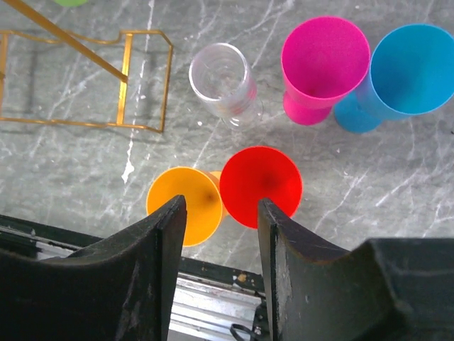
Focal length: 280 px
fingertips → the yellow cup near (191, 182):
21 centimetres
